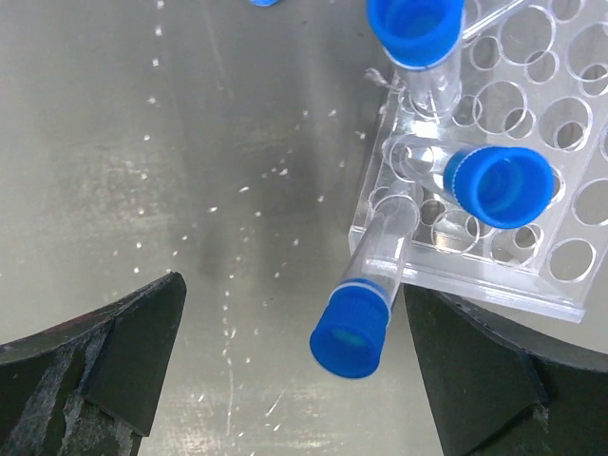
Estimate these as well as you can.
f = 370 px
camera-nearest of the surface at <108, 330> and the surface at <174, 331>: the surface at <108, 330>
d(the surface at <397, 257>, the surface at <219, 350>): 3.9 in
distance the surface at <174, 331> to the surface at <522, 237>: 5.5 in
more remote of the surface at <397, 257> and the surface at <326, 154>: the surface at <326, 154>
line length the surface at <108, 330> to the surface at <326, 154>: 3.7 in
